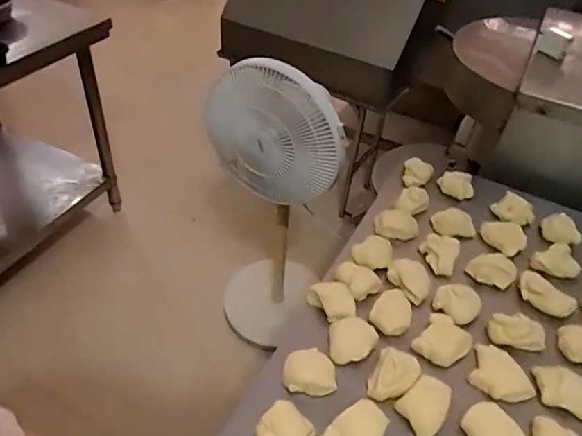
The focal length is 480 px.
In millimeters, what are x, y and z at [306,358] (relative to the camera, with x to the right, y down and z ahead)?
(20, 180, 620)

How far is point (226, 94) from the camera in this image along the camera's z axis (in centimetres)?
104.4

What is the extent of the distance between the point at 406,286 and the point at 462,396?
0.585 feet

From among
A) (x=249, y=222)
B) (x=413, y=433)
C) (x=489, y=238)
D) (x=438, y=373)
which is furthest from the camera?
(x=249, y=222)

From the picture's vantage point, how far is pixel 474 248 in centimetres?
84.8

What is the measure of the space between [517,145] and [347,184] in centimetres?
117.9

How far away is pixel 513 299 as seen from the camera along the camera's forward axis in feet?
2.52

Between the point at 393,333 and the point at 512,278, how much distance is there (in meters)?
0.23

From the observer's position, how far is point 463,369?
664 millimetres

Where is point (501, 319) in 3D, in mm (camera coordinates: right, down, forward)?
(301, 144, 697)

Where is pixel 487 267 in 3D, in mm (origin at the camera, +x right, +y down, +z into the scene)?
(314, 79, 777)

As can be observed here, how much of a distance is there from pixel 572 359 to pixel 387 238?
12.29 inches

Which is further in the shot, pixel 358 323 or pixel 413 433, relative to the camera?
pixel 358 323

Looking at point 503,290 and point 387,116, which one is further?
point 387,116

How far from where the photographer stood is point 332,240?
2226 mm

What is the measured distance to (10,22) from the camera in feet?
5.24

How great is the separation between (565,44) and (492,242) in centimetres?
51.7

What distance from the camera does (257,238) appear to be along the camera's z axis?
1.92 meters

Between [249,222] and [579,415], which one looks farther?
[249,222]

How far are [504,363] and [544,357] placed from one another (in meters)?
0.12

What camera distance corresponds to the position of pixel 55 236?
1.91 meters

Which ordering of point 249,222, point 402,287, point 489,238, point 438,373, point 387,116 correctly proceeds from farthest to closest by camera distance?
point 387,116 → point 249,222 → point 489,238 → point 402,287 → point 438,373

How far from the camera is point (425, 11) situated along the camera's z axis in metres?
1.63
